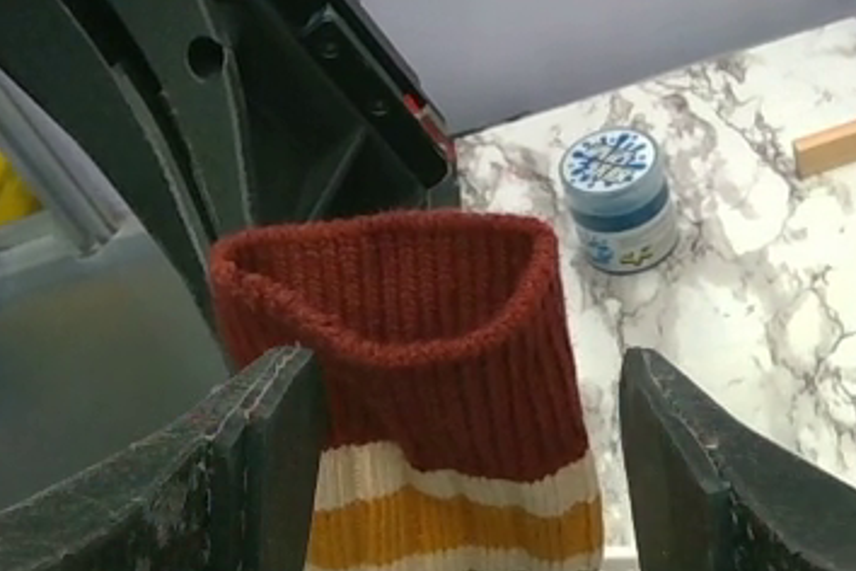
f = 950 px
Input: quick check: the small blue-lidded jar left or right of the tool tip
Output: right
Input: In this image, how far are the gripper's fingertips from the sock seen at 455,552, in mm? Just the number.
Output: 44
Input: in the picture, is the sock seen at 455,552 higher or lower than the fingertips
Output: lower
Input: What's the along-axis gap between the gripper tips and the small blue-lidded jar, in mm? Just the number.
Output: 312
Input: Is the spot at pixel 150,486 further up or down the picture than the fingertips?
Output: down
